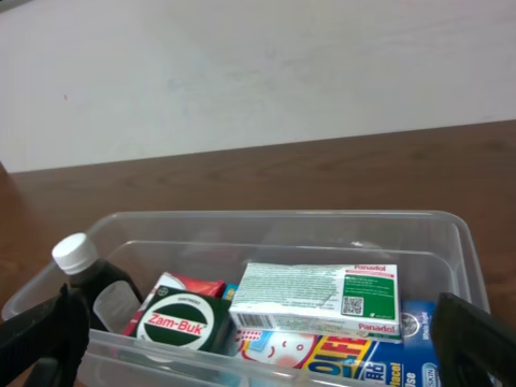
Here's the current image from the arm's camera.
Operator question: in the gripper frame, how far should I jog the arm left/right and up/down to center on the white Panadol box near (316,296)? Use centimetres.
3.9 cm right / 9.6 cm down

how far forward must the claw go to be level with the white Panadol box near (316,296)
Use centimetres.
12.0 cm

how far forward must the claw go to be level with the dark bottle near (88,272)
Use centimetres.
15.6 cm

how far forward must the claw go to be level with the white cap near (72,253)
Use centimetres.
15.3 cm

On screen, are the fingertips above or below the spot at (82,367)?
above

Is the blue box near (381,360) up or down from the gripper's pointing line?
down

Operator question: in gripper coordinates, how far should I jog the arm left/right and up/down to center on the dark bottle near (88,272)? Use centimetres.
13.9 cm left / 10.5 cm down

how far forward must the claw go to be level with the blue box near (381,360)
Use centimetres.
8.3 cm

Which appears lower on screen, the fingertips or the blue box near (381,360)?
the blue box near (381,360)

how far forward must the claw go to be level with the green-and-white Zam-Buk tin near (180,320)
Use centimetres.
11.8 cm

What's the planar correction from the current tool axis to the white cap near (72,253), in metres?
0.146 m left / 0.084 m down

